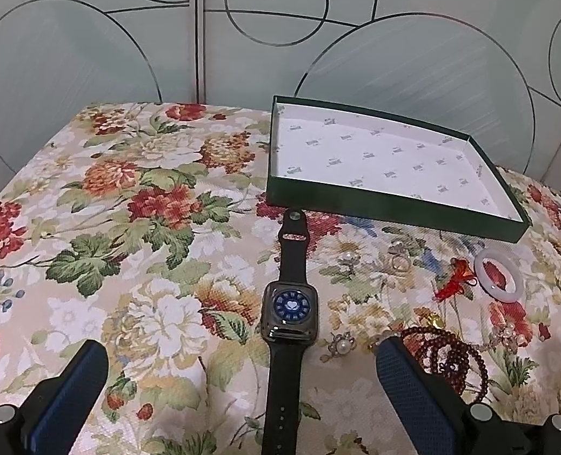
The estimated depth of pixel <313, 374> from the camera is 21.1 centimetres.
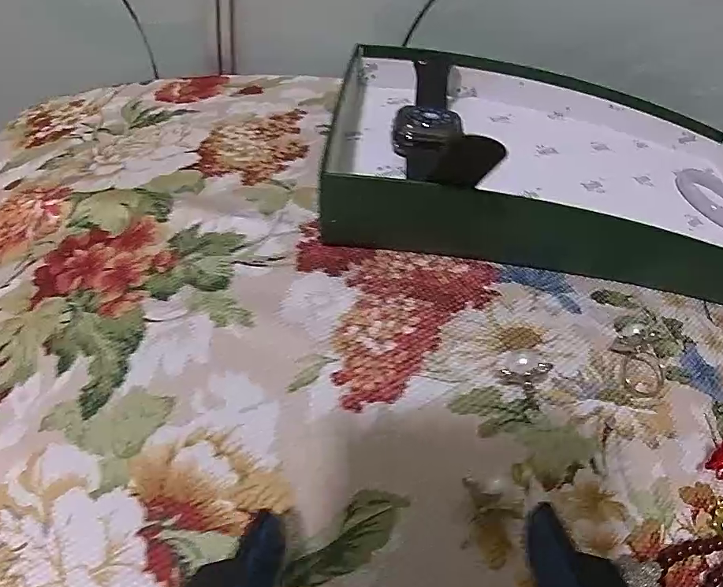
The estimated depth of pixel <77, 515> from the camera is 11.7 centimetres.
